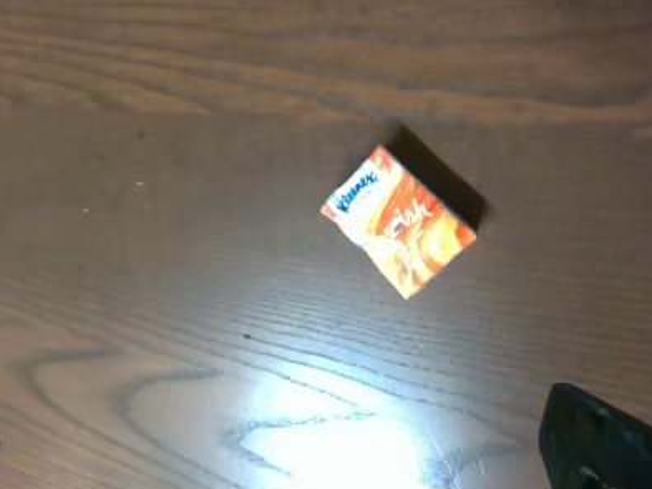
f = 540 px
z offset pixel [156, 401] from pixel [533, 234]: 0.074 m
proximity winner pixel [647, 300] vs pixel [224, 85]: Pixel [647, 300]
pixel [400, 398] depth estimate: 0.342 m
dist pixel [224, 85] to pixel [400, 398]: 0.232 m
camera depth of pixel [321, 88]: 0.339 m
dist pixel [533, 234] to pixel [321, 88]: 0.152 m
